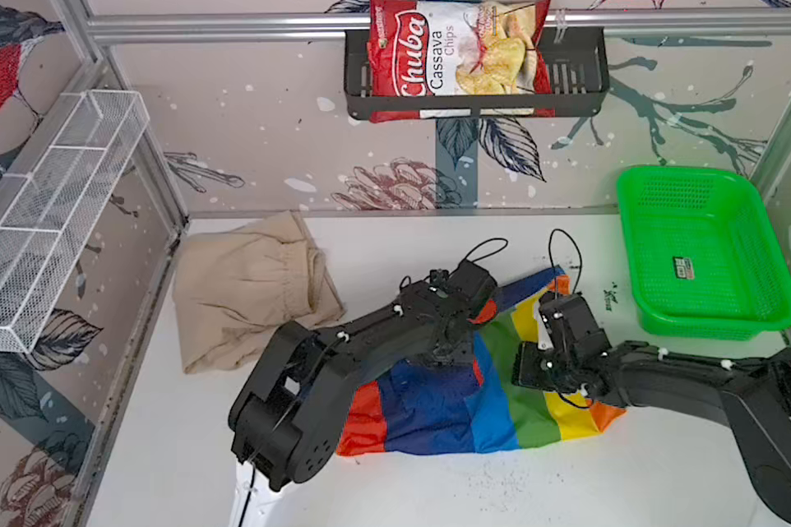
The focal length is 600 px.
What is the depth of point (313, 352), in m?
0.591
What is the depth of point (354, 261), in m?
1.154
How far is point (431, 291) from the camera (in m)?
0.754
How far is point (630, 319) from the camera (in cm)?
108.7
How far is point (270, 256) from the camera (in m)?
1.109
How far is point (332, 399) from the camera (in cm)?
54.4
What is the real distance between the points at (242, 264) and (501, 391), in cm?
53.7
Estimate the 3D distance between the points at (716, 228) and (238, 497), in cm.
104.0
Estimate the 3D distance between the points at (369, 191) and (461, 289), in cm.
52.4
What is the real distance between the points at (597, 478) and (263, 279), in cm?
65.4
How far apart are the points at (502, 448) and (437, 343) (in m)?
0.262
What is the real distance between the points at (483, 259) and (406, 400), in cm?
25.1
